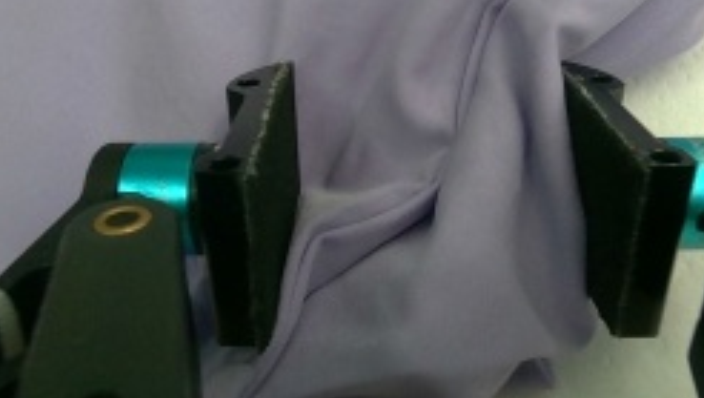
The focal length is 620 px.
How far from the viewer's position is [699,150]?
0.074 m

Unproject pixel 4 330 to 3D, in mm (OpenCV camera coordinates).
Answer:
(-34, 13, 63)

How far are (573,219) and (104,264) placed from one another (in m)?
0.058

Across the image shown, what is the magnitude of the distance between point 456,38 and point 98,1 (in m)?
0.077

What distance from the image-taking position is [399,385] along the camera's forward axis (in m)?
0.084

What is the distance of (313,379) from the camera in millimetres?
85

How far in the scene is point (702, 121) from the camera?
0.352 feet

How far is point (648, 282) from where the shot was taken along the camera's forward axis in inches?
2.85

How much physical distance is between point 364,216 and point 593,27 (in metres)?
0.045

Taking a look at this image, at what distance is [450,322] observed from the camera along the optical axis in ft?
0.274

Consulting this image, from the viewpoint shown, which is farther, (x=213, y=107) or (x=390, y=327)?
(x=213, y=107)

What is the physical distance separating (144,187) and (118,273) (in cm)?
1.8

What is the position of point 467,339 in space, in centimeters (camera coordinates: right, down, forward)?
(1.5, 1.8, 8.3)

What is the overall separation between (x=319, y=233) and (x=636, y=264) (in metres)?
0.043

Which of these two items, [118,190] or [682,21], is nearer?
[118,190]

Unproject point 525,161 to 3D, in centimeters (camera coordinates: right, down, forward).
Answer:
(2.5, -0.5, 8.9)

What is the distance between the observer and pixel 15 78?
12.3 centimetres

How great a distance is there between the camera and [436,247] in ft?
0.282

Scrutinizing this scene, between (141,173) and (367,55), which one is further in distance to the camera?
(367,55)

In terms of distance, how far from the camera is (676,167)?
0.066 m

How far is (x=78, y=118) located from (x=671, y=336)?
0.107m
